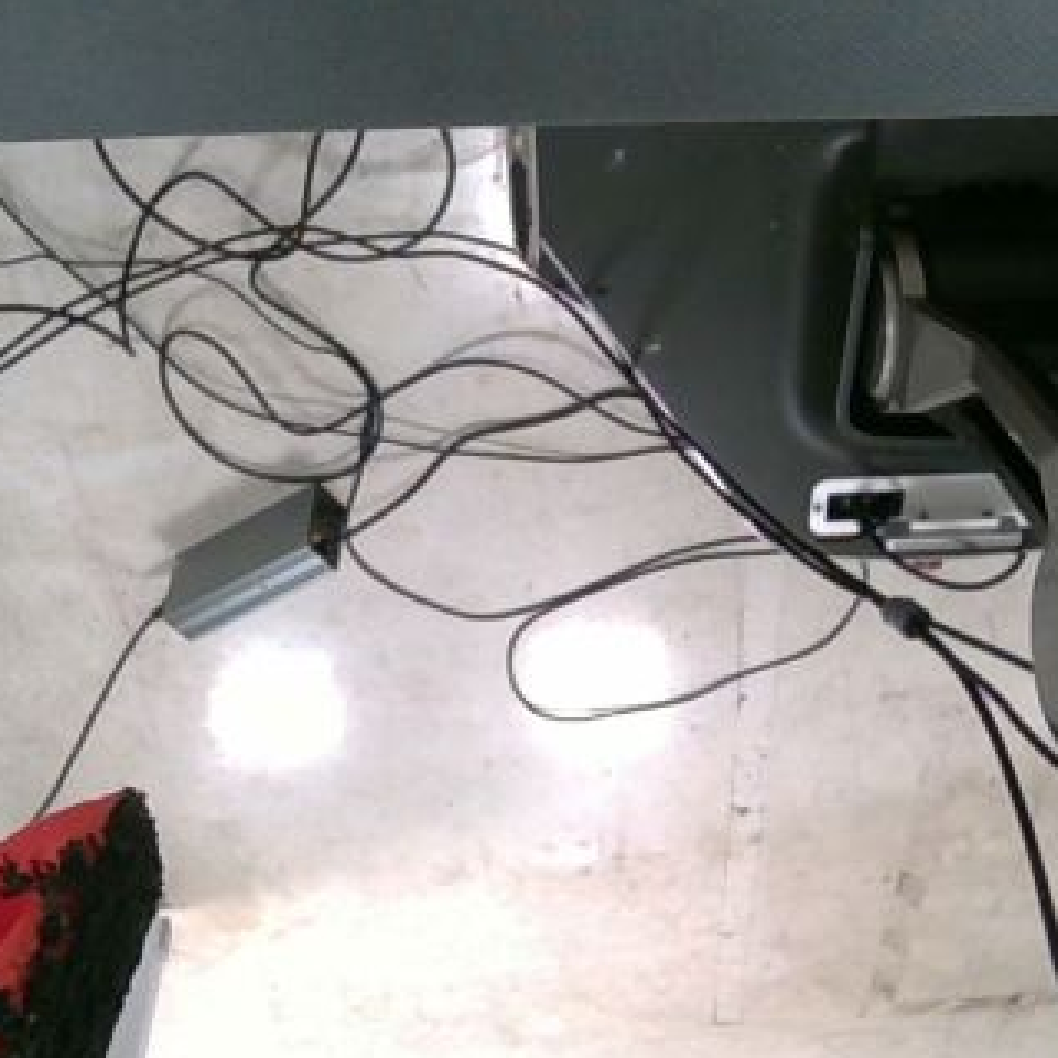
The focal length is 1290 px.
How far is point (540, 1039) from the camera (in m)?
2.321
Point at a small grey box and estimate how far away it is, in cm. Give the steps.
Location: (256, 560)
Edges: (162, 609), (346, 513)
Size in the image = √((346 - 162)² + (609 - 513)²) = 208 px
Physical size ≈ 22.6 cm
Distance from the camera = focal length × physical size / size in the image = 1290 × 22.6 / 208 = 140.2 cm
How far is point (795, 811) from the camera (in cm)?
183.5
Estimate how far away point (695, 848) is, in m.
1.891
